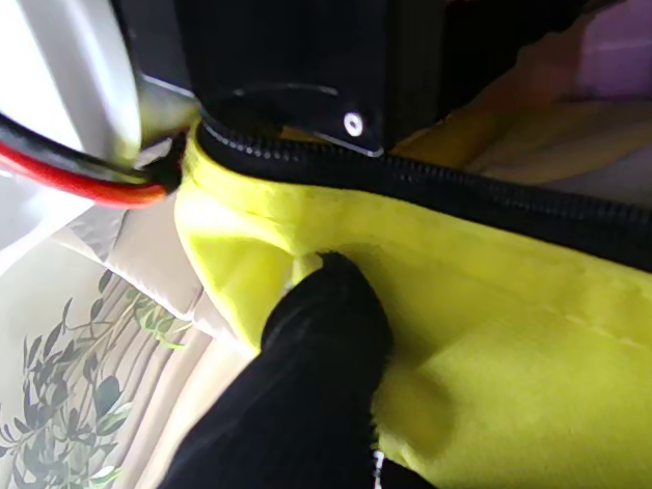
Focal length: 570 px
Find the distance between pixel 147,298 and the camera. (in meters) Somewhere near 0.783 metres.
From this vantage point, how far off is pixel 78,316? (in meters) 0.817 metres from the camera.
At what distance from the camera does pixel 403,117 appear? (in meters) I'd estimate 0.096 metres.
